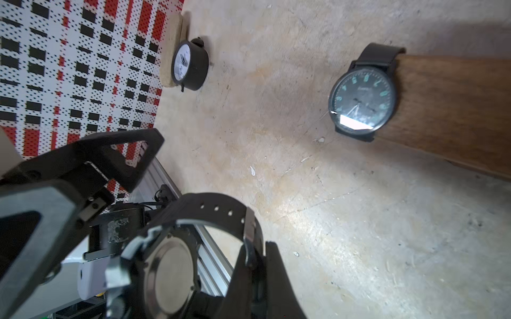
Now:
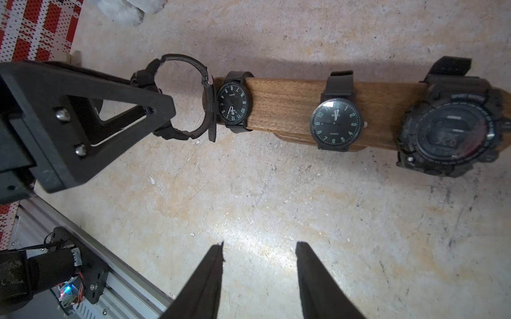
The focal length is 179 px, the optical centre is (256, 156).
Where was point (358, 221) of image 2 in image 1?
out of view
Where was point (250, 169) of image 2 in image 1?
[415, 207]
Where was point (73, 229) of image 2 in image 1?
[174, 189]
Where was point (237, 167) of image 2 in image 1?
[387, 195]
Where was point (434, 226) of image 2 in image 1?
out of view
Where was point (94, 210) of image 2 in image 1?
[192, 180]
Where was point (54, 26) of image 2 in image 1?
out of view
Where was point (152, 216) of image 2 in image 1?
hidden
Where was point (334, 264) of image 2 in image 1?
out of view
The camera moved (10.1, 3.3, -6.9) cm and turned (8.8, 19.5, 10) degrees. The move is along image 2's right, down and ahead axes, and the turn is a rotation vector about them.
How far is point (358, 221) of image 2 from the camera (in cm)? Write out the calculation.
In image 1: out of view, so can't triangulate
Estimated depth ≈ 21.3 cm
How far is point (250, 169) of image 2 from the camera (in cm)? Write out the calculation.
In image 1: (415, 207)
Lens distortion: small
Without the rotation = (415, 207) rotated by (-8.8, -19.5, -10) degrees = (340, 205)
Parallax in x = 340 − 250 = 90 px
Pixels from centre = 340 − 256 = 84 px
Depth = (focal length × move right − pixels from centre × move ahead) / parallax = (179 × 10.1 − 84 × (-6.9)) / 90 = (1807.9 − (-579.6)) / 90 = 2387.5 / 90 = 26.5 cm
